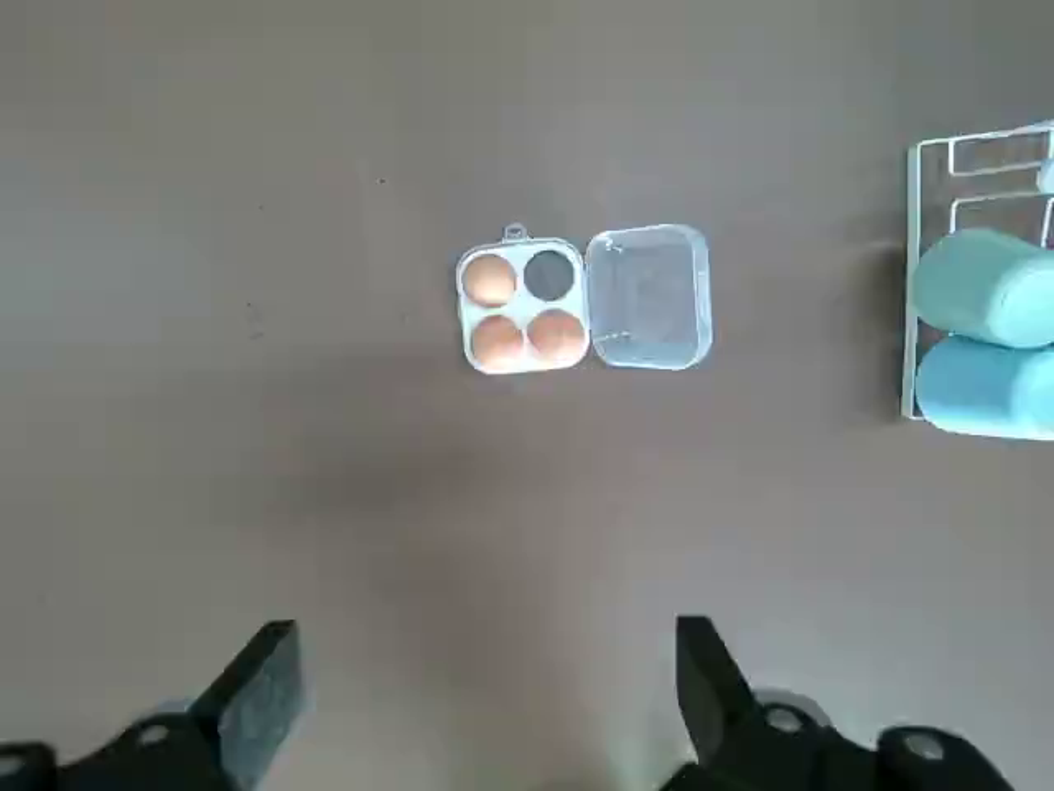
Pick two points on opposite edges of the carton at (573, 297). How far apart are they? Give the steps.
True size ≈ 19.8 cm
Edges: (458, 300), (709, 295)
Size in pixels = √((709 − 458)² + (300 − 295)²) = 251 px
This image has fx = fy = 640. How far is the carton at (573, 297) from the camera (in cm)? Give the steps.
Distance = focal length × true size ÷ size in pixels = 640 × 19.8 ÷ 251 = 50.5 cm
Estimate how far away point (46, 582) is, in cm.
60.4
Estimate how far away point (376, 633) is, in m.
0.607
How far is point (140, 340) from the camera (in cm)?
55.5
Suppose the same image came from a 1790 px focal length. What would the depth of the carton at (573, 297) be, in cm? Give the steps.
Distance = focal length × true size ÷ size in pixels = 1790 × 19.8 ÷ 251 = 141.2 cm
